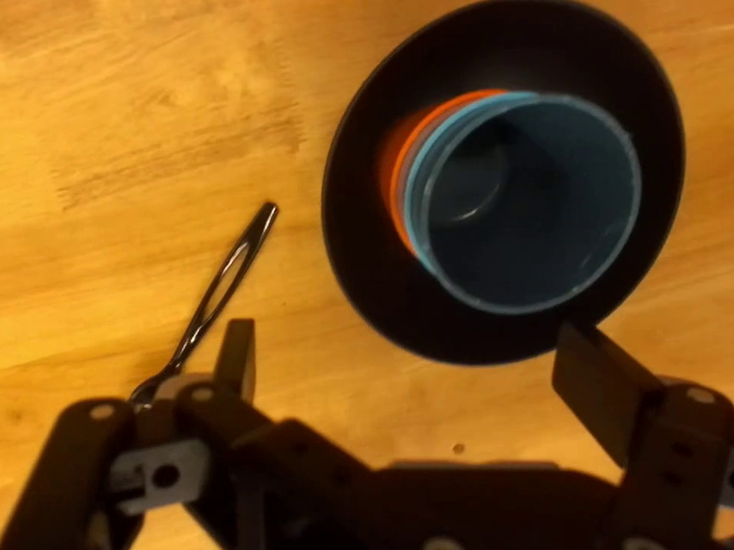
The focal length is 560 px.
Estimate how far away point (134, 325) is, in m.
0.328
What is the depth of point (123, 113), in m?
0.288
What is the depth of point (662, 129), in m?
0.251
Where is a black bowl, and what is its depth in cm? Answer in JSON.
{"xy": [514, 44], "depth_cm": 25.7}
